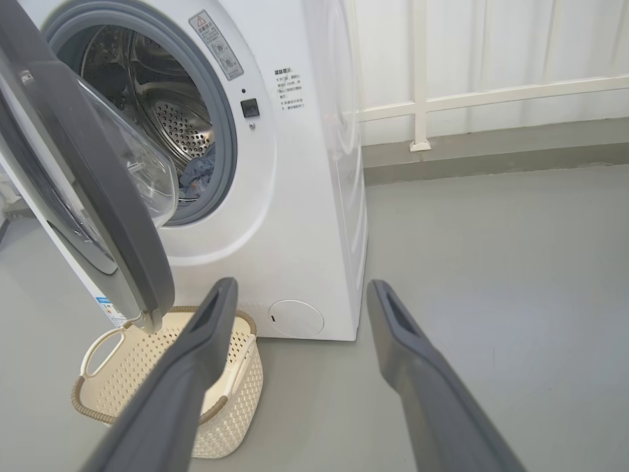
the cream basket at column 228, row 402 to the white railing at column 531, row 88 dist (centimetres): 123.6
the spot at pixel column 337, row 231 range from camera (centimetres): 47.8
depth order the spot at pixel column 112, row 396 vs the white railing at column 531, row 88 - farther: white railing at column 531, row 88
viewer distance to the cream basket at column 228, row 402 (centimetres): 43.0
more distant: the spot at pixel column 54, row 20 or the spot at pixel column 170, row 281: spot at pixel column 54, row 20
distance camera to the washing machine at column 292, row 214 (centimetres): 47.3
